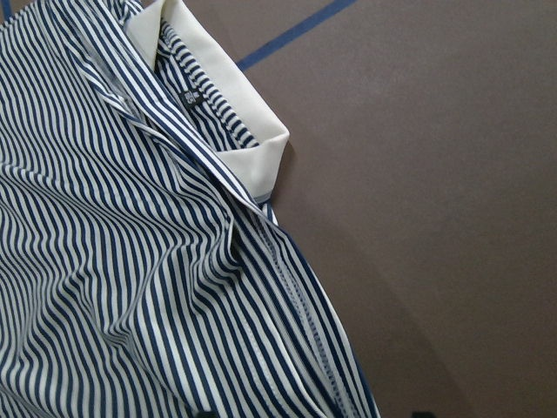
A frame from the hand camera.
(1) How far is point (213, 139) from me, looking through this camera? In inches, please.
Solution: 10.7 in
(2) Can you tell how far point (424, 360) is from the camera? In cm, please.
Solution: 20.0 cm
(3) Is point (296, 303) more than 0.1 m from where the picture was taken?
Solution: yes
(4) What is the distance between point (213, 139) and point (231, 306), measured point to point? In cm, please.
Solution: 11.3 cm
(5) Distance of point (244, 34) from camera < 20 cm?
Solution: no
